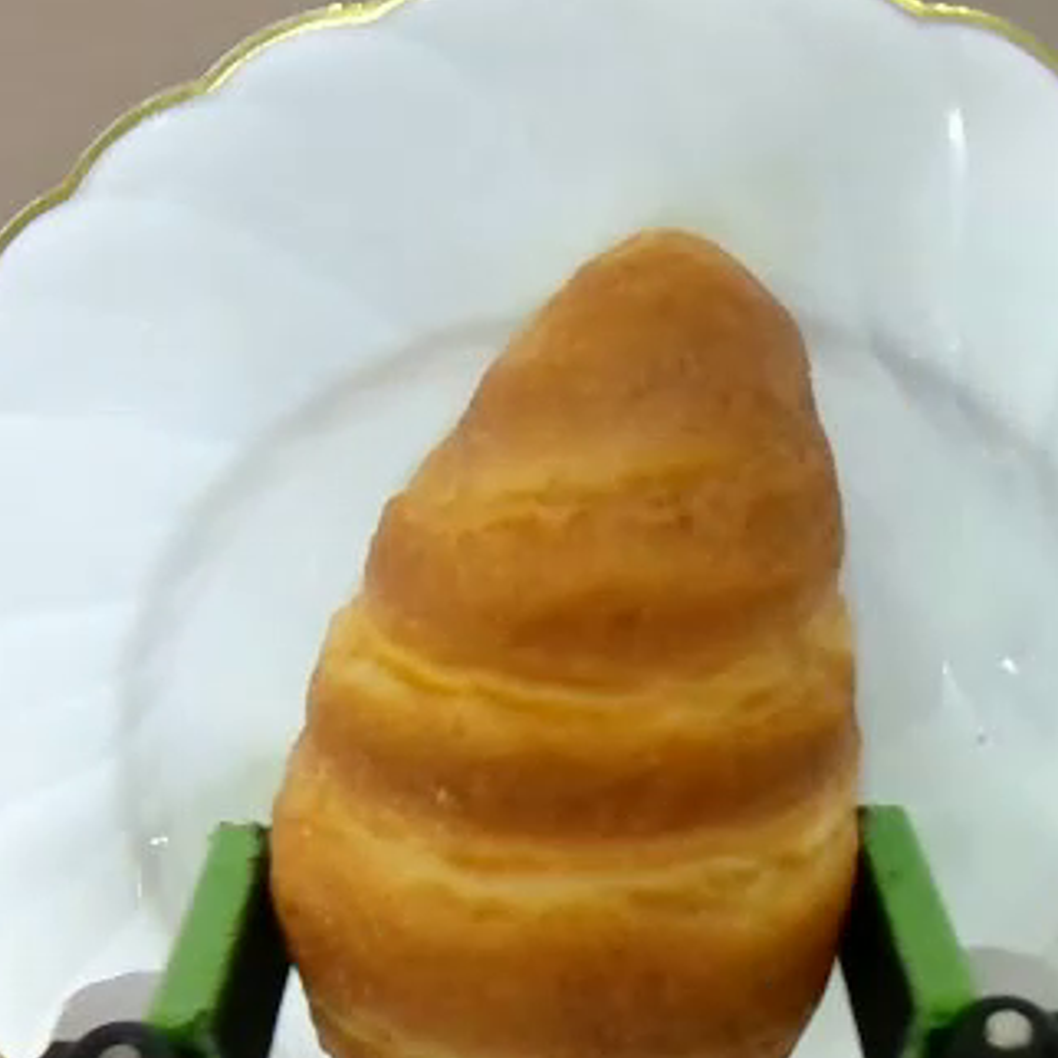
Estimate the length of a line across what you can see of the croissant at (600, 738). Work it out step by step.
Physical size ≈ 5.8 cm
Edges: (320, 660), (852, 809)
Size in pixels = √((852 - 320)² + (809 - 660)²) = 552 px
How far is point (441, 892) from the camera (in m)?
0.114
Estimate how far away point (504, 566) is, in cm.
11.2
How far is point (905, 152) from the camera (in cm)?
11.5
